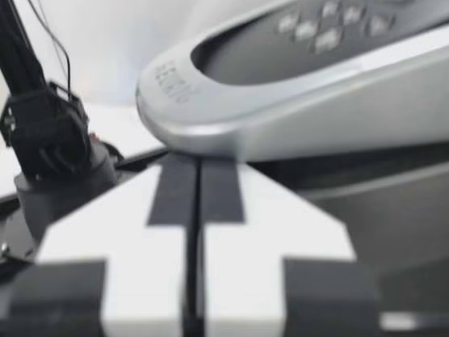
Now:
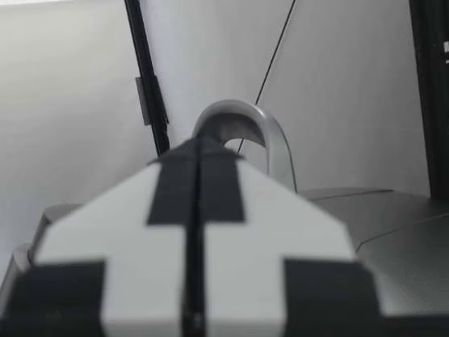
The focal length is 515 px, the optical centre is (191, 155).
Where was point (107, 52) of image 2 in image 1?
out of view
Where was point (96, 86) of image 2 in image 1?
out of view
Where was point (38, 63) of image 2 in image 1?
out of view
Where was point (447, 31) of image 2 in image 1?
out of view
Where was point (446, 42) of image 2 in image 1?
out of view
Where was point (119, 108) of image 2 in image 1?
out of view
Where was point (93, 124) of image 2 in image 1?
out of view
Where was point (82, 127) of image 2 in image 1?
out of view
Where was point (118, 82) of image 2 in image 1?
out of view
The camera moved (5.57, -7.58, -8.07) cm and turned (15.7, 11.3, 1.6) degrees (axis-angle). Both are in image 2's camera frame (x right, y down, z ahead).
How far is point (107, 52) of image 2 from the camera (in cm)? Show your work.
Same point in image 1: out of view, so can't triangulate
Estimated depth: about 94.2 cm
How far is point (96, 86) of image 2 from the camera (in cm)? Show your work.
Same point in image 1: out of view, so can't triangulate
Estimated depth: about 95.6 cm
